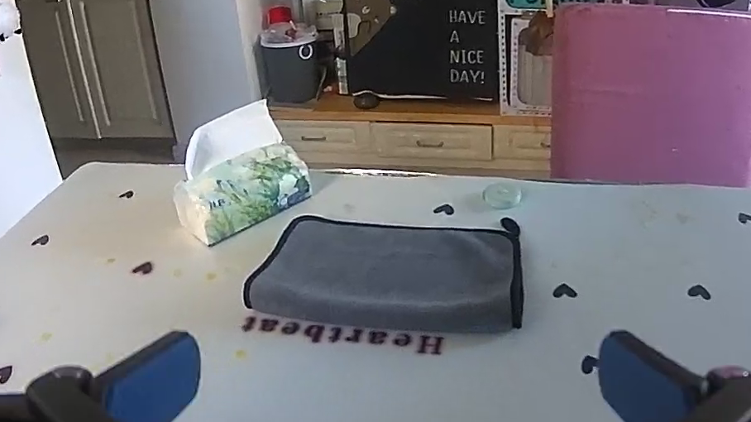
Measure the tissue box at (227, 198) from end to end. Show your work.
Physical size ~ 18.8 cm
Edge pixels: (180, 221), (302, 162)
Apparent size = sqrt((302 - 180)**2 + (221 - 162)**2) = 136 px
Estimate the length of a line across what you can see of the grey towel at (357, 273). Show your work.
Physical size ~ 30.2 cm
Edge pixels: (261, 266), (522, 286)
Apparent size = sqrt((522 - 261)**2 + (286 - 266)**2) = 262 px
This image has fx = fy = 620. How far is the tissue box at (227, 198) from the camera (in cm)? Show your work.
Distance = focal length * physical size / apparent size = 620 * 18.8 / 136 = 85.7 cm
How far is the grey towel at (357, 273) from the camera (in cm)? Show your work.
Distance = focal length * physical size / apparent size = 620 * 30.2 / 262 = 71.5 cm
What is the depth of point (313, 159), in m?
2.614
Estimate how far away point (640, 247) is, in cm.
73.5
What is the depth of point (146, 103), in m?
2.696
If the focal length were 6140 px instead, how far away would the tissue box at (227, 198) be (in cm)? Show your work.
Distance = focal length * physical size / apparent size = 6140 * 18.8 / 136 = 848.8 cm
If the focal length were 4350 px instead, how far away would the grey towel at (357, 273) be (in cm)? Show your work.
Distance = focal length * physical size / apparent size = 4350 * 30.2 / 262 = 501.4 cm
